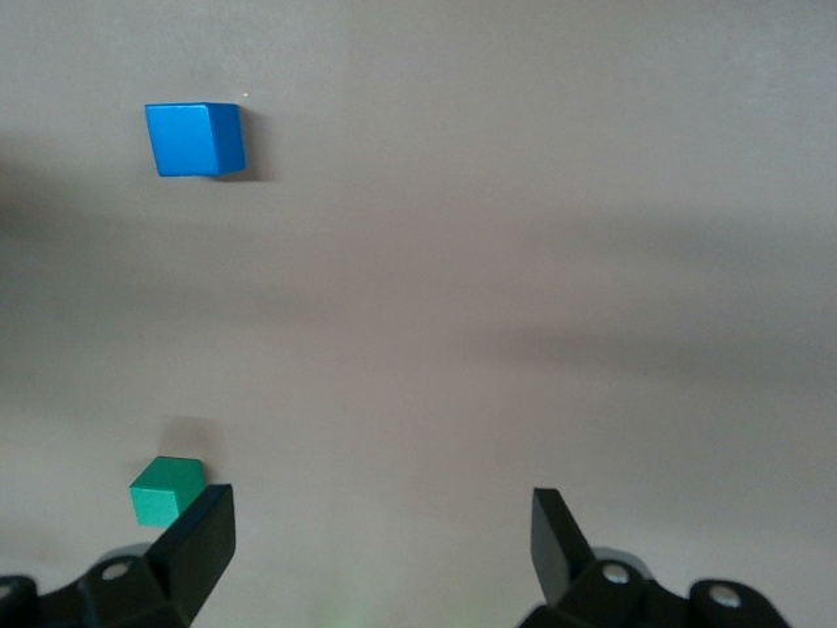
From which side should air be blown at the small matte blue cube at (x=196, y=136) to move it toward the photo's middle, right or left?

Left

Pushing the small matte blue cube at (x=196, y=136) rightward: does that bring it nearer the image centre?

Yes

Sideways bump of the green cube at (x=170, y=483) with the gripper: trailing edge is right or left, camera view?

Right

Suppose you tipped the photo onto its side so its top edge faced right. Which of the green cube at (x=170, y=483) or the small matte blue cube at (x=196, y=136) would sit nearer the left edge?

The green cube

